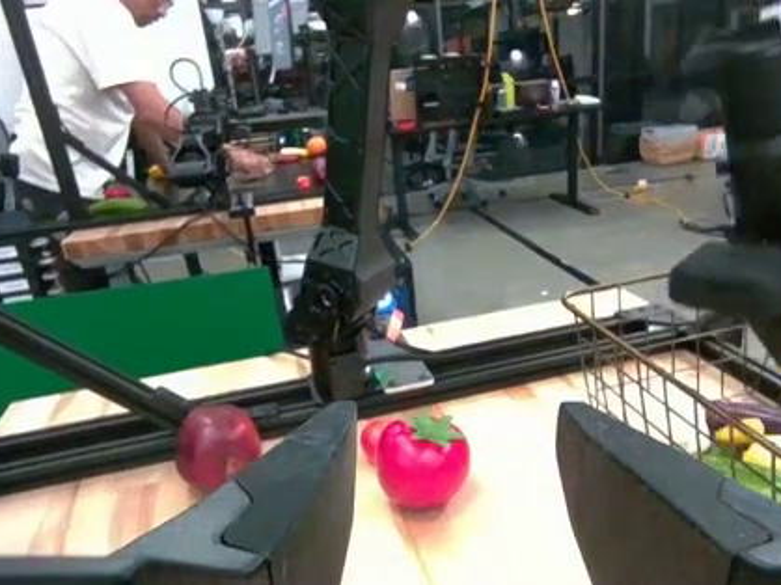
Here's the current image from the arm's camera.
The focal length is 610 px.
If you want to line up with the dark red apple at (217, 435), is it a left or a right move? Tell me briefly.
Easy: left.
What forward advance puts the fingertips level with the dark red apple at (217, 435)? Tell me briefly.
Around 31.8 centimeters to go.
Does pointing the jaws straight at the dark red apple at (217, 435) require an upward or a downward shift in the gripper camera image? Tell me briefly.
Down, in the camera frame.
